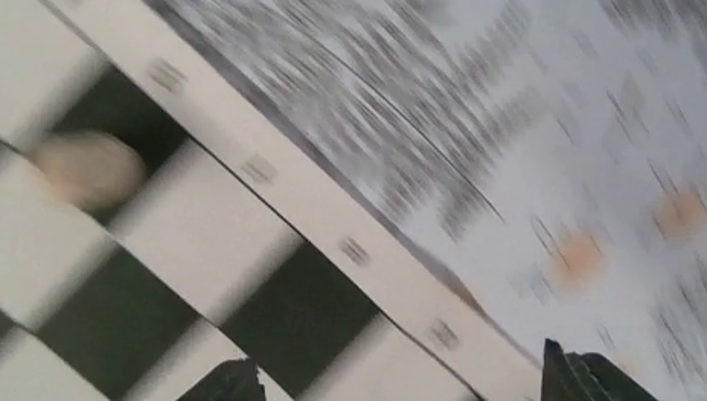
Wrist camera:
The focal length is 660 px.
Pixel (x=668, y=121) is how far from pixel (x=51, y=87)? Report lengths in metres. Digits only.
0.181
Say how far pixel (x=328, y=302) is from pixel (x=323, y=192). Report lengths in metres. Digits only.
0.033
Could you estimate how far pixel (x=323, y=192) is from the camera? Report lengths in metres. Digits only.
0.192
